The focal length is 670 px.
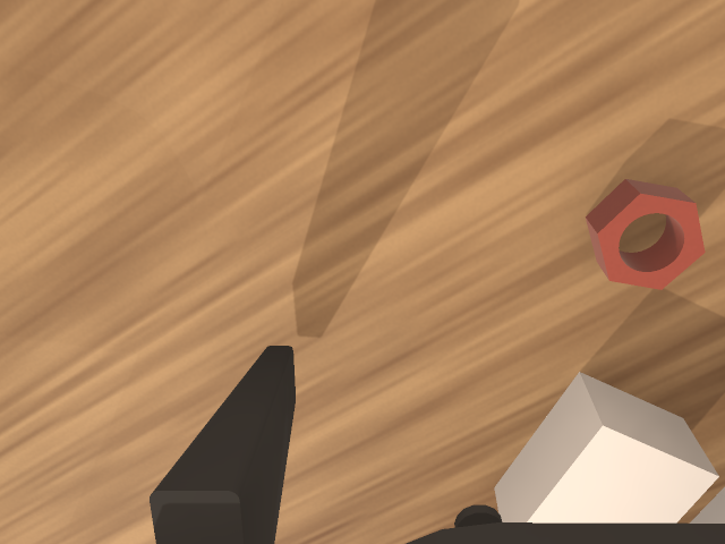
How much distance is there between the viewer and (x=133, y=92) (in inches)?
4.52

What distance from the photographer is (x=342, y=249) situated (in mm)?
125

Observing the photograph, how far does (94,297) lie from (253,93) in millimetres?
53

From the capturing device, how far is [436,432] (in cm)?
14.1

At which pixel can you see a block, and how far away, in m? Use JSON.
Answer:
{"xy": [605, 462], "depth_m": 0.121}

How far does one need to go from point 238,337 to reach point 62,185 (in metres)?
0.04

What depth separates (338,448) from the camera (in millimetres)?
144

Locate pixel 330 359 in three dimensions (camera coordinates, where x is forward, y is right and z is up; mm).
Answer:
(135, -7, -18)

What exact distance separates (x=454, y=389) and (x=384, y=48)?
6.8cm

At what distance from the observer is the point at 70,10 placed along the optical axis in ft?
0.36

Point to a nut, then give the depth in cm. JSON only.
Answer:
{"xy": [663, 253], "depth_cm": 11.7}

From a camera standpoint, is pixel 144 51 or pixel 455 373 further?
pixel 455 373

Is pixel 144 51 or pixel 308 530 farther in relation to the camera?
pixel 308 530

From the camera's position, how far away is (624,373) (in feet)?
0.44

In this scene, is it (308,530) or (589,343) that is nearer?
(589,343)

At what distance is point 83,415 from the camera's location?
144 millimetres

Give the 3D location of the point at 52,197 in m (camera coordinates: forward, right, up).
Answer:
(0.124, -0.057, 0.014)

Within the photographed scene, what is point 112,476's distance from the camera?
151 mm
